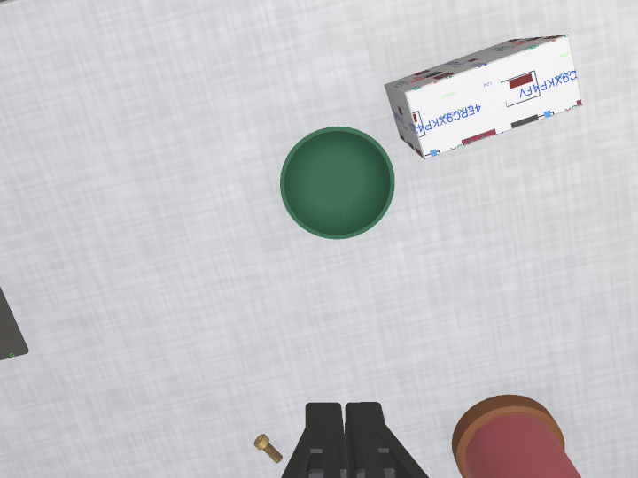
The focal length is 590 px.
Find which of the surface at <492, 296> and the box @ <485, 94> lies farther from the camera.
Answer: Probably the surface at <492, 296>.
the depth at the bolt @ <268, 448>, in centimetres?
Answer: The depth is 49.3 cm.
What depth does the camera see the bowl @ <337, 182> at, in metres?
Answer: Looks like 0.432 m.
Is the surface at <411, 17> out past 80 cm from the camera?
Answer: no
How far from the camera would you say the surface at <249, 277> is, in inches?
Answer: 18.0 in.
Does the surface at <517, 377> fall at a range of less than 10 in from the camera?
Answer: no
